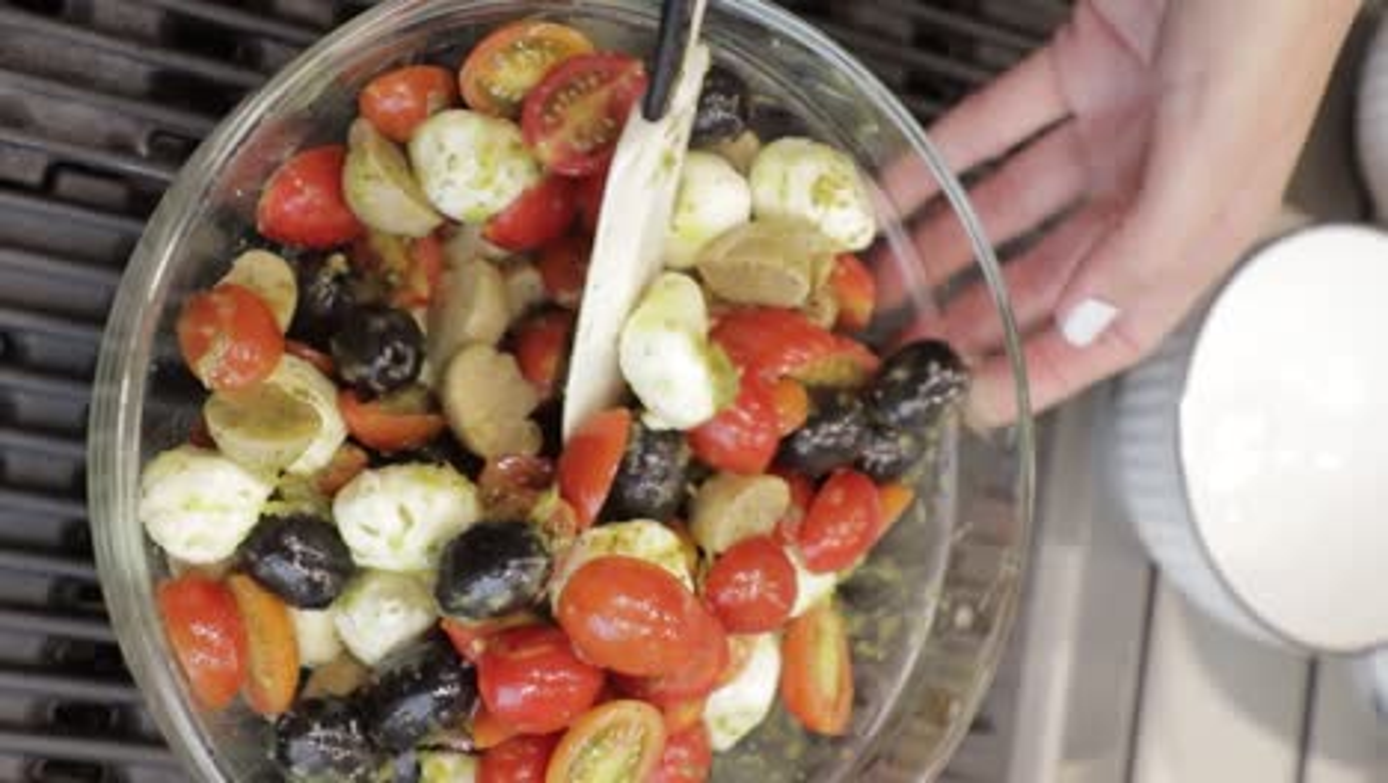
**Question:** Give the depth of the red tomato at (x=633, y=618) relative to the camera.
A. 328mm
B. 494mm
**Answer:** B. 494mm

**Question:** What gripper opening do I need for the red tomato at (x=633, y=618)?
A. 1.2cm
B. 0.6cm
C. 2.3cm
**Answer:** C. 2.3cm

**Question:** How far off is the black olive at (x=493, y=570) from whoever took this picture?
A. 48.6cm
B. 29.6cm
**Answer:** A. 48.6cm

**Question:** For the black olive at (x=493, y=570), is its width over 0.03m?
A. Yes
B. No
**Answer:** B. No

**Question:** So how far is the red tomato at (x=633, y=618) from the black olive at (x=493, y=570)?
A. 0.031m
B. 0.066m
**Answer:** A. 0.031m

